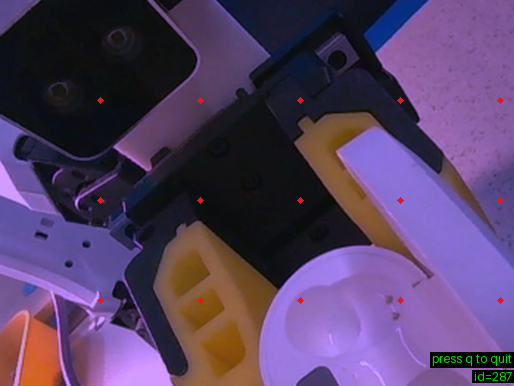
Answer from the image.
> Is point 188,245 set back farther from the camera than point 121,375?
Nope
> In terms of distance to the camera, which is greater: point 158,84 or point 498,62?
point 498,62
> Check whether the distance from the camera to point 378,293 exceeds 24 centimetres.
Nope
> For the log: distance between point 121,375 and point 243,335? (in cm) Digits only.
61.5
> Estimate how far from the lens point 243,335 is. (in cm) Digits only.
13.0
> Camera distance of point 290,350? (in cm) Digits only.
10.7
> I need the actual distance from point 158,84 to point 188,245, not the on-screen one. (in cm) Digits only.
4.0
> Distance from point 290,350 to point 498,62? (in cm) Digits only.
46.1
